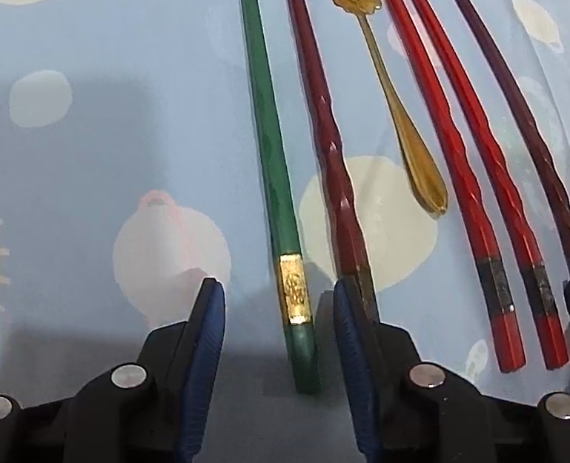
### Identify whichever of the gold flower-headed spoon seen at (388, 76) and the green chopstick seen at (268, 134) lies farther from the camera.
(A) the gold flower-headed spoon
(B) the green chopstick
A

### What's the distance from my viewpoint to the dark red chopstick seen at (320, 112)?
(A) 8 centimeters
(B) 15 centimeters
B

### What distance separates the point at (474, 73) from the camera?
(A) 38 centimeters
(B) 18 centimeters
B

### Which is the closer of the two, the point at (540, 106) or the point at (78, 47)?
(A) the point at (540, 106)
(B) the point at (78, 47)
B

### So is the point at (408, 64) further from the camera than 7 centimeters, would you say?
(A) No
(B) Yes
B

